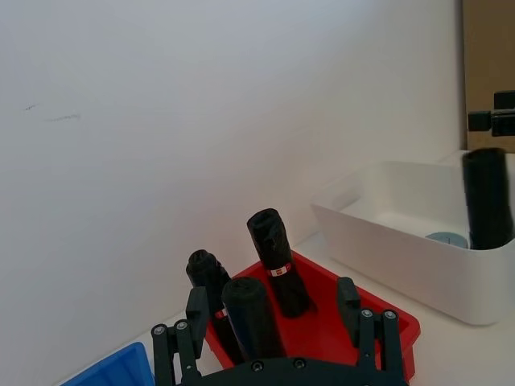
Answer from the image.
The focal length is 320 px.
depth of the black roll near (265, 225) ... 15.5 inches.
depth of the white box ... 24.7 inches.
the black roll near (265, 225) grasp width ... 1.5 inches.
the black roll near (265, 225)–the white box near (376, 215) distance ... 12.7 inches.
